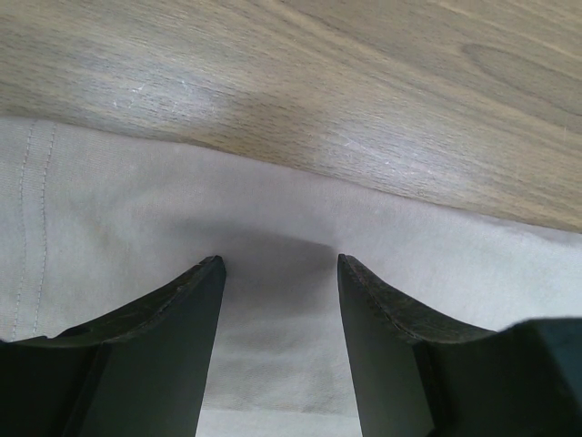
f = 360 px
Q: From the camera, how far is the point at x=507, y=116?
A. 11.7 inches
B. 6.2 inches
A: B
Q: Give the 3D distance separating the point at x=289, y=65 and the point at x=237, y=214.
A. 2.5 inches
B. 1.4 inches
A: A
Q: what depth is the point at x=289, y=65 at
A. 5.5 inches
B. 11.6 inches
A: A
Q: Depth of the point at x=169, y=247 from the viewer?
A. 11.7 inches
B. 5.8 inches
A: B
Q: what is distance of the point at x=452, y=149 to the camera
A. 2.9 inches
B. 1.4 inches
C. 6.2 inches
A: C
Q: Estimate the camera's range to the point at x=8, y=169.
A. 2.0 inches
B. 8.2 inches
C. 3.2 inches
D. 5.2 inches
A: D
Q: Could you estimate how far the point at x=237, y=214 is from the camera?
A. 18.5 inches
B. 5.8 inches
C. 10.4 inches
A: B
